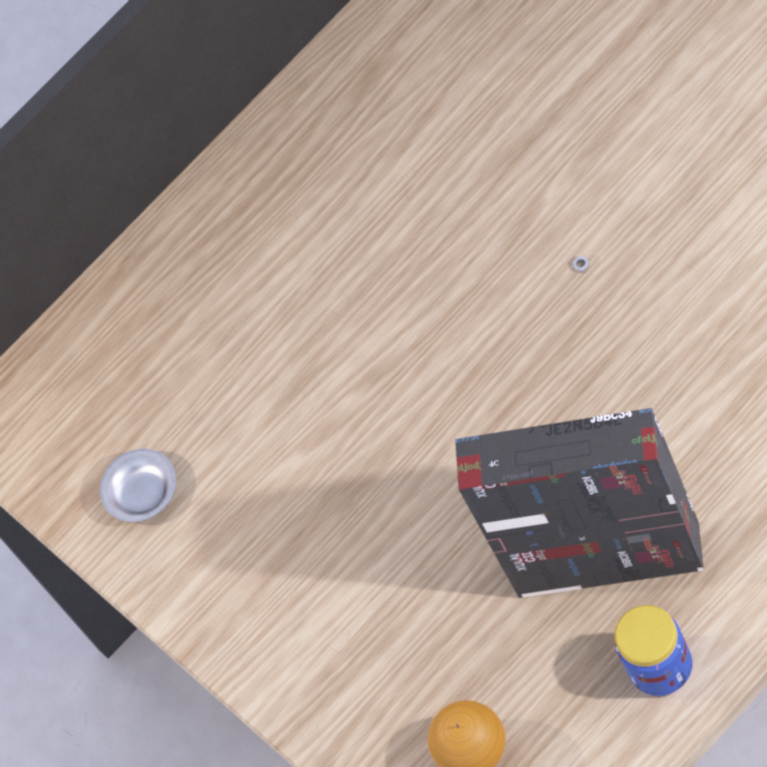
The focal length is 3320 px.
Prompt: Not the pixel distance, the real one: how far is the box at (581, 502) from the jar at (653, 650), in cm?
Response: 17 cm

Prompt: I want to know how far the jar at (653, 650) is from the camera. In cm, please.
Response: 329 cm

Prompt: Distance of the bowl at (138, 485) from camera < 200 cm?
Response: no

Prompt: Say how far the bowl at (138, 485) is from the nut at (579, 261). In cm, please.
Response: 54 cm

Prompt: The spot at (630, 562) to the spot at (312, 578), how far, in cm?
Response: 36 cm

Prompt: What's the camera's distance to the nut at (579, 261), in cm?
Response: 360 cm

